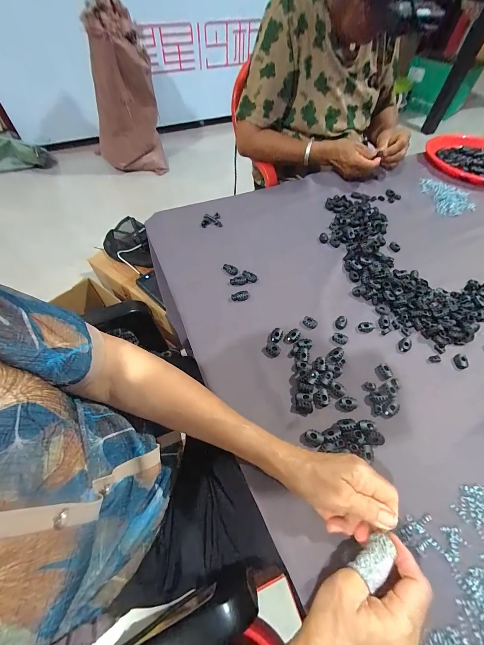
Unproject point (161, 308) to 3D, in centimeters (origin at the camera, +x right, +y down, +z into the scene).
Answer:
(-24.3, -4.3, 82.2)

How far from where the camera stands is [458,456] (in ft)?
1.083

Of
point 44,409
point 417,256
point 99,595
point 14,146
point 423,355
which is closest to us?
point 44,409

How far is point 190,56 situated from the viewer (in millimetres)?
1874

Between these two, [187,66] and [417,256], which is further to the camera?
[187,66]

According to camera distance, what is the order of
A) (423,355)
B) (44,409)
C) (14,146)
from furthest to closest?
1. (14,146)
2. (423,355)
3. (44,409)

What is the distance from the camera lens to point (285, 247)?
0.604m

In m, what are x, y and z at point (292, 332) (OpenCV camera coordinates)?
(0.077, 0.015, 0.416)

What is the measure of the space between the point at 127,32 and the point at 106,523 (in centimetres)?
207.1

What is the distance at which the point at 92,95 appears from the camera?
170.4 centimetres

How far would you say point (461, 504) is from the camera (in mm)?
303

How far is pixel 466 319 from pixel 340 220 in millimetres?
299

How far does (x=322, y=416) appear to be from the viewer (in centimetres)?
35.5

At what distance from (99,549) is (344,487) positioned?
23.0 centimetres

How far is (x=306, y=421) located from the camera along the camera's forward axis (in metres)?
0.349

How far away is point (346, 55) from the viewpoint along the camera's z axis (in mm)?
630

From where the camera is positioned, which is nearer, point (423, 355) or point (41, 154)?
point (423, 355)

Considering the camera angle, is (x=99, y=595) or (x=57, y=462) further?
(x=99, y=595)

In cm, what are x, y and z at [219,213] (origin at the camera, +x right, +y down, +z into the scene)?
(-5.0, -24.2, 60.4)

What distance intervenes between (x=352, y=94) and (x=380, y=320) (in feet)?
2.076

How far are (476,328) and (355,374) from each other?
0.235 metres

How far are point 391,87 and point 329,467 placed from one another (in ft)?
3.306

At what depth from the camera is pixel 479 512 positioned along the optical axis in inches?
11.73
